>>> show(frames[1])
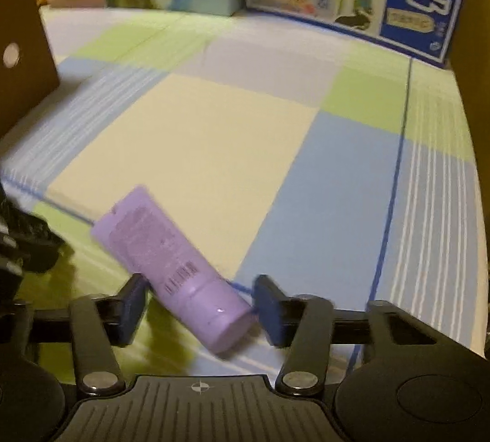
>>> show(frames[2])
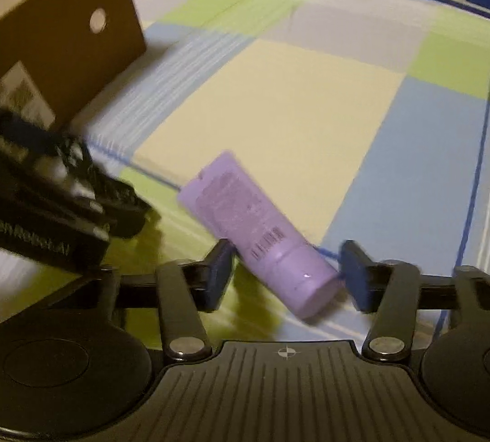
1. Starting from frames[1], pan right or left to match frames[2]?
left
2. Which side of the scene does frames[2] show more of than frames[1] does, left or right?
left
